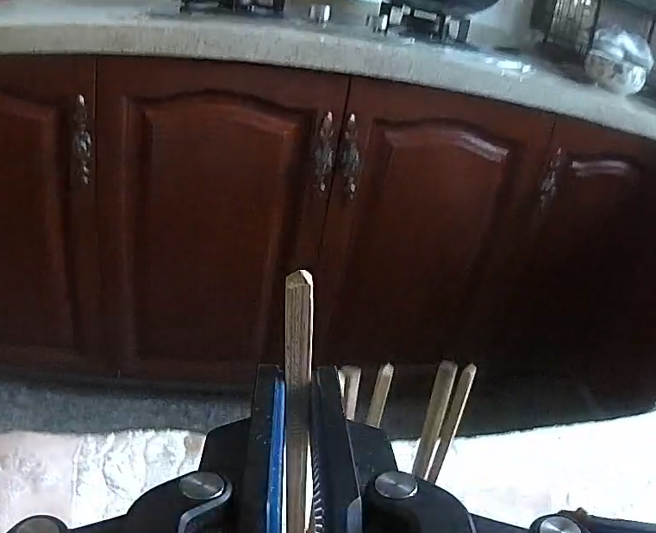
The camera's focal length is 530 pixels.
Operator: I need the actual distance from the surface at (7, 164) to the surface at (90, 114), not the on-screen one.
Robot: About 18.0 centimetres.
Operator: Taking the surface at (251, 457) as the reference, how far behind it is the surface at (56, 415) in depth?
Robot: About 92.5 centimetres.
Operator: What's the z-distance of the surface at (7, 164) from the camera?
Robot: About 76.6 centimetres.
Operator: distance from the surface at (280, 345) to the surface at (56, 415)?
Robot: About 51.7 centimetres.
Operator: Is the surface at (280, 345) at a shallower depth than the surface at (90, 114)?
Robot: No.
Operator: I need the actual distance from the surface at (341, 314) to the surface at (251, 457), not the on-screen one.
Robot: About 96.9 centimetres.
